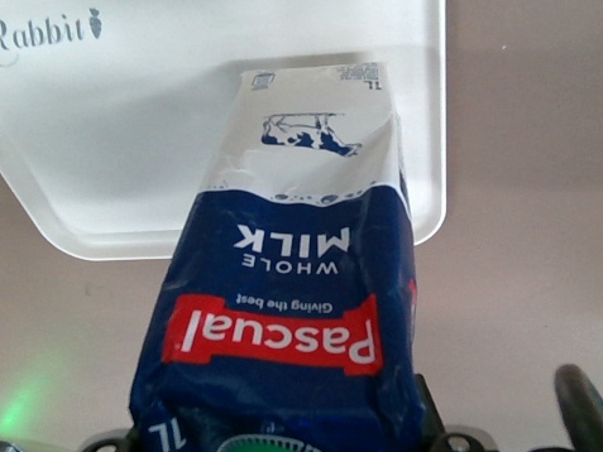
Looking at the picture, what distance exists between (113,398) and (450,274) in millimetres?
443

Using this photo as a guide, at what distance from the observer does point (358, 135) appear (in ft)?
0.641

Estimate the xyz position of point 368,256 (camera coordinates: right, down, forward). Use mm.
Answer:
(20, 9, 142)

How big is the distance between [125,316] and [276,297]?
0.388 metres

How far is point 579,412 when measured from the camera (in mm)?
102

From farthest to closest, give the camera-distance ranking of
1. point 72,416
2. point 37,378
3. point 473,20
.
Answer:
point 72,416, point 37,378, point 473,20

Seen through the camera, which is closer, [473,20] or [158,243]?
[473,20]

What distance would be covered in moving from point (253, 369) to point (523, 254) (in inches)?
11.58

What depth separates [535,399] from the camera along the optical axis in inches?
18.70

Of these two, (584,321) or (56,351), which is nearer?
(584,321)

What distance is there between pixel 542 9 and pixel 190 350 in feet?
0.794

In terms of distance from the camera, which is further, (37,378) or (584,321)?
(37,378)

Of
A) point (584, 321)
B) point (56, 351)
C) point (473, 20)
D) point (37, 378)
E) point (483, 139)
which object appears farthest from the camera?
point (37, 378)

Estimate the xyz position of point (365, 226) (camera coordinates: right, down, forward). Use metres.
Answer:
(0.020, 0.000, 0.152)

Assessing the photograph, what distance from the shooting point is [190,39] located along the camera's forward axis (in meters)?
0.284

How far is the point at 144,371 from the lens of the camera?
0.123 m

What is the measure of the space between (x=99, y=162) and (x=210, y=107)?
10.2 cm

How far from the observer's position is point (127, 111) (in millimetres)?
324

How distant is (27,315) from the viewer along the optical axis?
507 millimetres

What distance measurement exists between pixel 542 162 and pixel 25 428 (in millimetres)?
740

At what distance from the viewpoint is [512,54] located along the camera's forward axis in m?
0.261

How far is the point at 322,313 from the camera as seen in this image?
0.131 meters

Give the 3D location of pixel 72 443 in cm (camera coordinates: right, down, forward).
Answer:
(-32.4, 31.0, 71.5)
